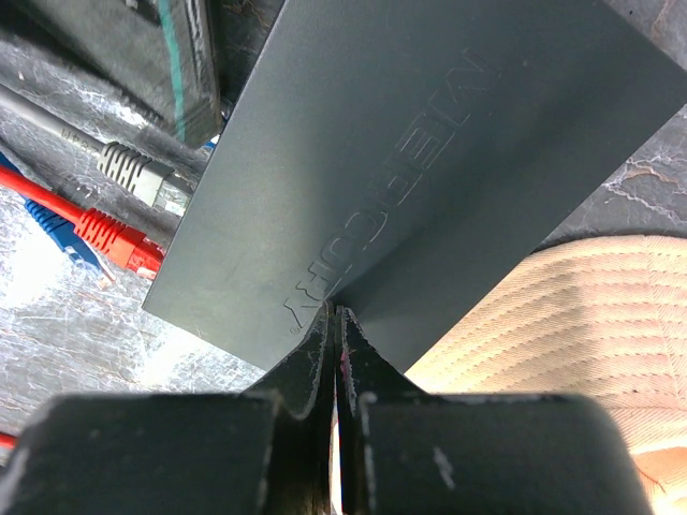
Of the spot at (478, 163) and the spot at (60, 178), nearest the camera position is the spot at (478, 163).
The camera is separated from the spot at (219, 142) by 12 centimetres.
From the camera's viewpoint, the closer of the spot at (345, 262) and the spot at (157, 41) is the spot at (157, 41).
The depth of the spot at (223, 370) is 21 centimetres.
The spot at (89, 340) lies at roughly 21 centimetres from the camera.
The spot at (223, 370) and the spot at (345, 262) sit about 11 centimetres from each other.
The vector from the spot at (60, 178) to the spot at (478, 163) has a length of 16 centimetres.
